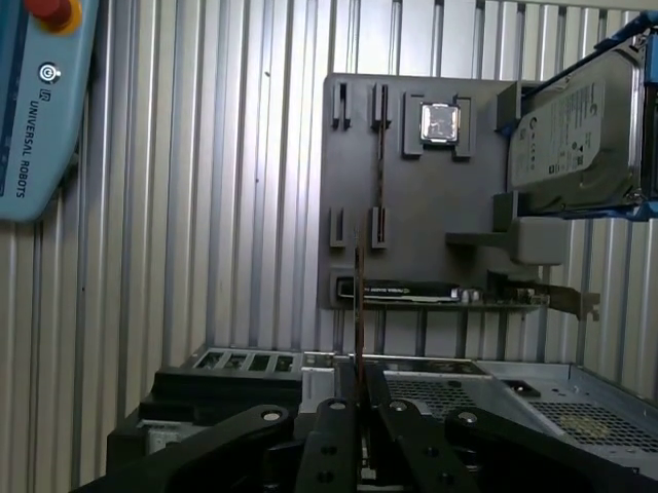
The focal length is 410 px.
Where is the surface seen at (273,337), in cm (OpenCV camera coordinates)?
(-5.2, 8.1, 37.9)

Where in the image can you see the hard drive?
(572, 134)

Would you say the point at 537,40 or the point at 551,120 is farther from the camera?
the point at 537,40

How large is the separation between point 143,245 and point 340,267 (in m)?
0.182

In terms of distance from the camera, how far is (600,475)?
8.2 centimetres

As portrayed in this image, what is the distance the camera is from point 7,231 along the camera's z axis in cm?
36.6

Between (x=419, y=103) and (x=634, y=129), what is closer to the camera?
(x=634, y=129)

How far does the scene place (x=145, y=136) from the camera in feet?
1.207

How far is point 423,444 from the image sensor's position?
9.4 centimetres

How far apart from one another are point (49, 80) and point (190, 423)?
0.293m

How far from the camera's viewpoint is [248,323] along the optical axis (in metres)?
0.377

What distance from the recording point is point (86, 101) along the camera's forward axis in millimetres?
365

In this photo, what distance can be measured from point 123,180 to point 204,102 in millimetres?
102

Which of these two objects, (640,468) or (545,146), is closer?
(640,468)

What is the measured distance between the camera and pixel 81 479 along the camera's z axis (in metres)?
0.377

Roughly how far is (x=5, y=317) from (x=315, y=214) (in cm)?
30.0

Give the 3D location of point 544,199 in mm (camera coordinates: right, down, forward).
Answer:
(167, -40, 313)

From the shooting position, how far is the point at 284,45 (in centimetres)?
37.2
